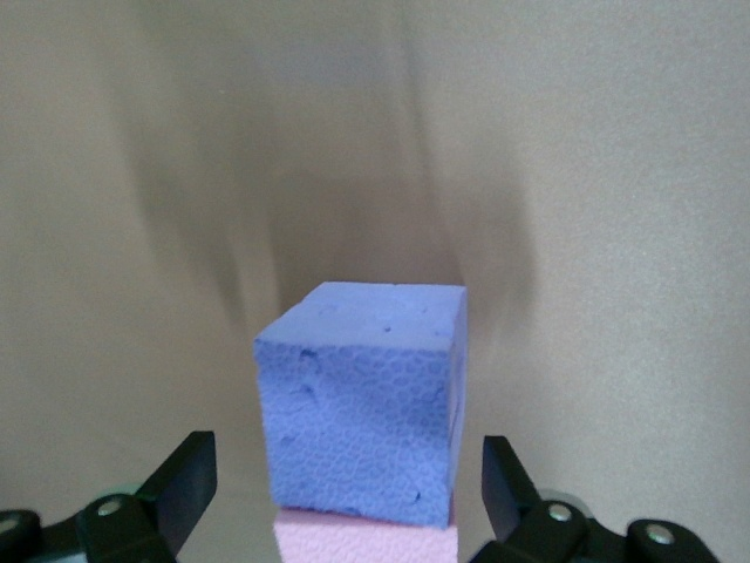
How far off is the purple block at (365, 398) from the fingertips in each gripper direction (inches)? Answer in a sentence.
The gripper-frame move from the fingertips to the purple block at (365, 398) is 0.3 inches to the right, 1.3 inches up and 1.3 inches back.
